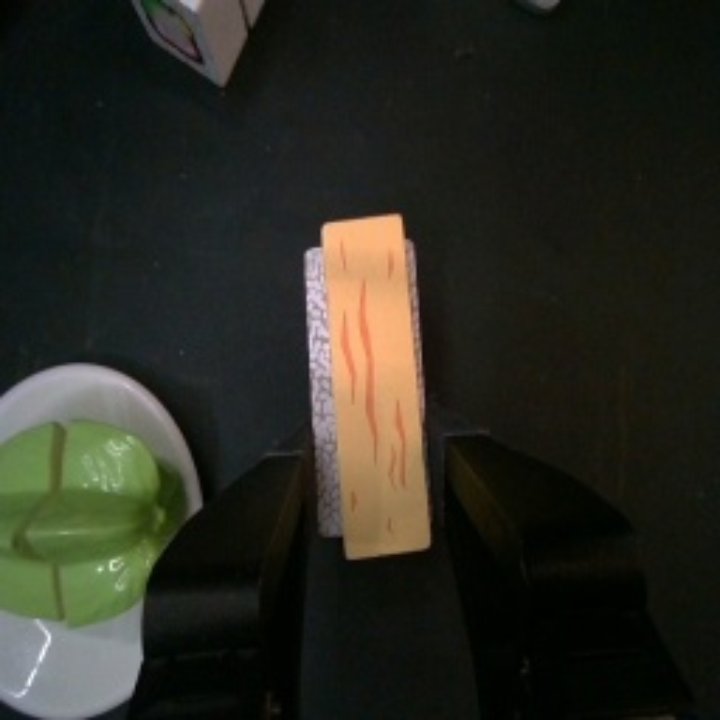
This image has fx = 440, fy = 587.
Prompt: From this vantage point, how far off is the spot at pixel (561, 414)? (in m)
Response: Close to 0.180 m.

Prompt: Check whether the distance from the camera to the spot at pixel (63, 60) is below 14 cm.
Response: no

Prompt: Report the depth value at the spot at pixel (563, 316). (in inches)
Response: It's 7.2 in away.

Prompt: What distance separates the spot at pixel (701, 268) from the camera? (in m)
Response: Roughly 0.183 m from the viewpoint.

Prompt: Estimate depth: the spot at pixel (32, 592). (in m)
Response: Maybe 0.139 m.

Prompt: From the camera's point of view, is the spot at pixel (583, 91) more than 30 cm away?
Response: no

